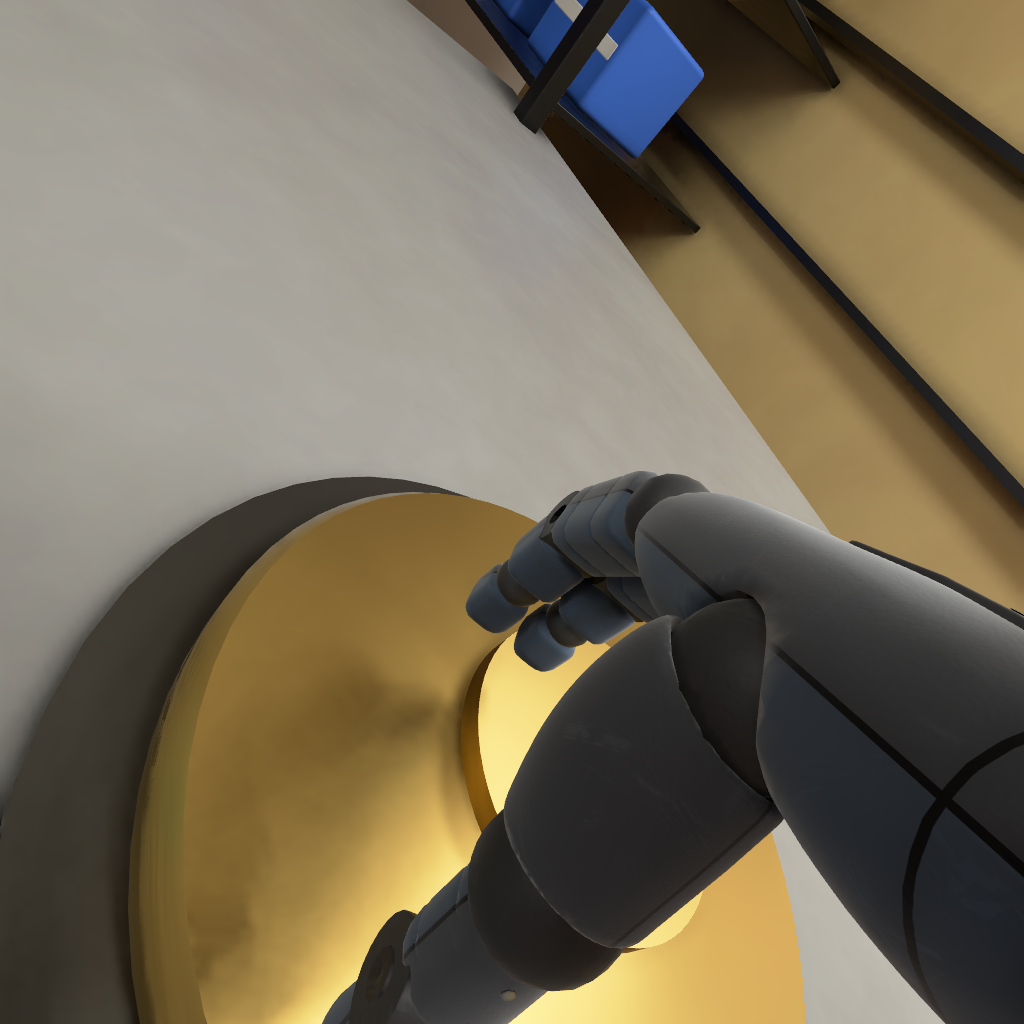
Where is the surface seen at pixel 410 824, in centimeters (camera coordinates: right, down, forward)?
(-2.7, 8.4, 16.2)

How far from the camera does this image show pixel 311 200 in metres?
0.430

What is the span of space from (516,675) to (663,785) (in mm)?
140

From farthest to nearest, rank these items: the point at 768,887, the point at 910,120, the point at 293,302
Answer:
the point at 910,120 > the point at 293,302 > the point at 768,887

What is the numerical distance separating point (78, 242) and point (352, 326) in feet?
0.453

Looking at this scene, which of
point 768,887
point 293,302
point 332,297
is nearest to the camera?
point 768,887

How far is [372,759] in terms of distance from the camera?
16.8cm

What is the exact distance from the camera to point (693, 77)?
1.289 m

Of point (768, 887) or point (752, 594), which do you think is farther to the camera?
point (768, 887)

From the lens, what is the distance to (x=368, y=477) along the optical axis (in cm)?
28.4

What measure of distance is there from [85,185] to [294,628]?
0.856ft

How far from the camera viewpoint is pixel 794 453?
1.367 meters

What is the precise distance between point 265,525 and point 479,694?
0.349 feet

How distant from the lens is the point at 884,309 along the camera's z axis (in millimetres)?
1265

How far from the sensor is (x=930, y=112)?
123.8cm

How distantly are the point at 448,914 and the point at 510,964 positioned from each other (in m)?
0.012

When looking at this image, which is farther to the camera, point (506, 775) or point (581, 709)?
point (506, 775)

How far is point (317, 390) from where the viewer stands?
31.1cm

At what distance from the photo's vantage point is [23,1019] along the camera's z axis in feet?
0.402

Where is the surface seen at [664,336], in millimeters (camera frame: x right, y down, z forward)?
(223, -256, 886)

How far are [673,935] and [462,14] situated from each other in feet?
10.783

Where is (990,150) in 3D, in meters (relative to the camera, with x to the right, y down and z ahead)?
(0.890, -0.672, 1.129)

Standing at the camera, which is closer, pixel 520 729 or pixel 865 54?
pixel 520 729
